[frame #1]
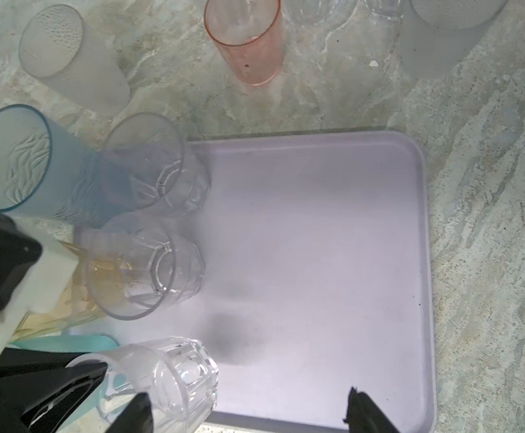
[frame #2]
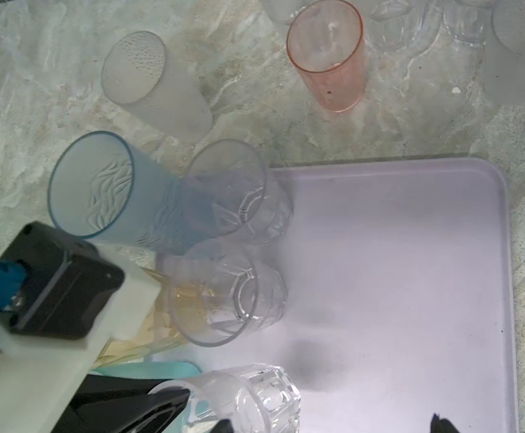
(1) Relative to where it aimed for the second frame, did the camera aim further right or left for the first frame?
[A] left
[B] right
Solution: [B]
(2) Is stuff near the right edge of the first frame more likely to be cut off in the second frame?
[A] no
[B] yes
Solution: [B]
